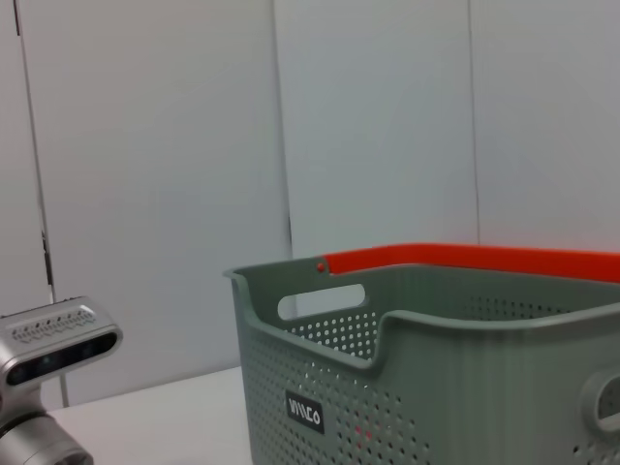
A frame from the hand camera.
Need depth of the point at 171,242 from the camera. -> Approximately 0.875m
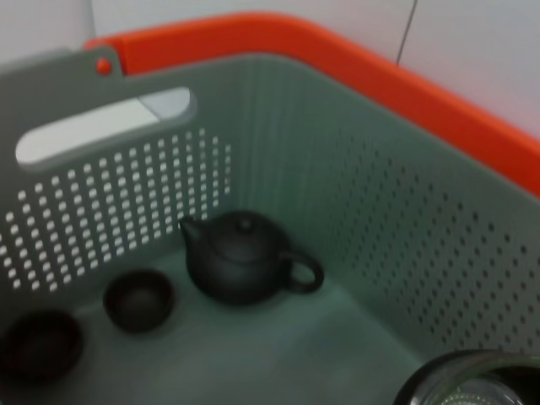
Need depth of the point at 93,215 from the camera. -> Approximately 0.339m
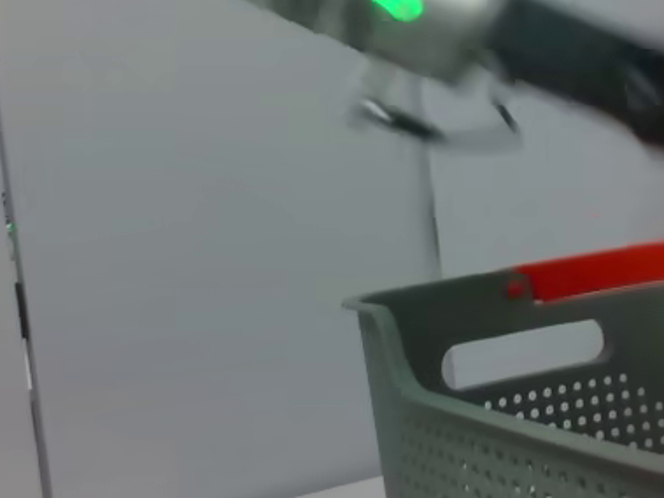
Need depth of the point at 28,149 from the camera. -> Approximately 0.812m
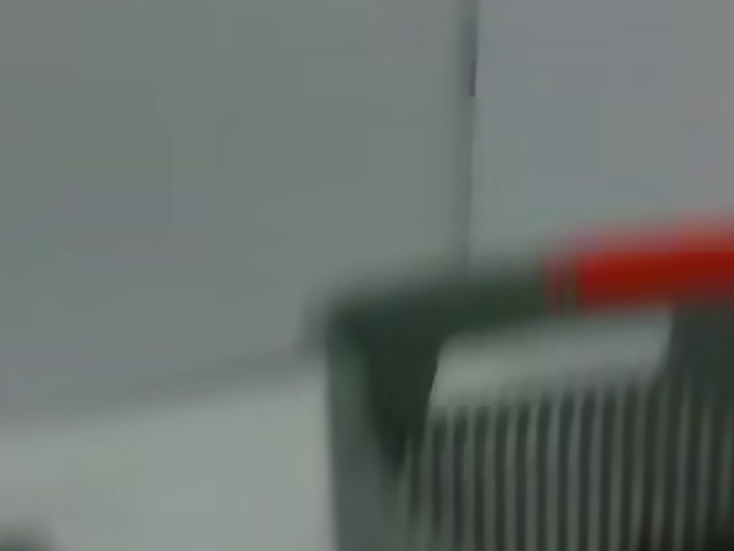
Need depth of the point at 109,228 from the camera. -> Approximately 0.872m
